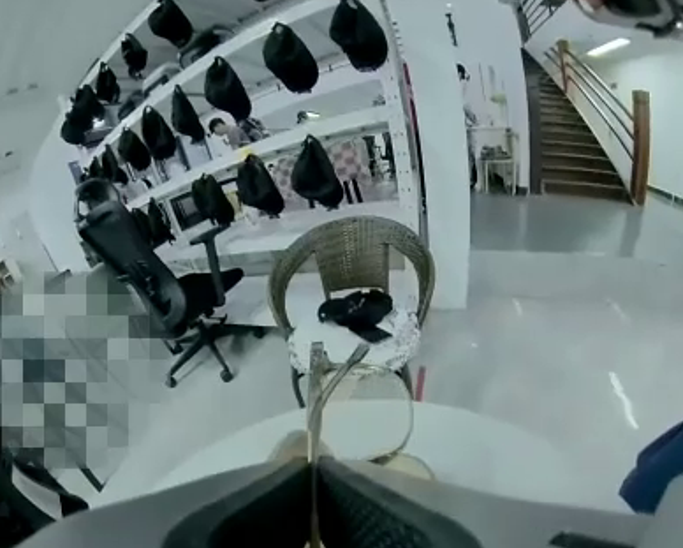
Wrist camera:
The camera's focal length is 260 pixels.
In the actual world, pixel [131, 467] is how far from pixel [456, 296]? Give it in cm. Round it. About 193 centimeters.
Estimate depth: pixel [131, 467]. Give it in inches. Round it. About 31 inches.
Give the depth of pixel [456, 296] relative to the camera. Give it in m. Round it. About 1.48 meters.
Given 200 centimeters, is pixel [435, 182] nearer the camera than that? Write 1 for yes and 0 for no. 1
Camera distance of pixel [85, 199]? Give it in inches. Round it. About 33 inches.
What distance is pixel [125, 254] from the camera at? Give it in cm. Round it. About 101 centimeters.
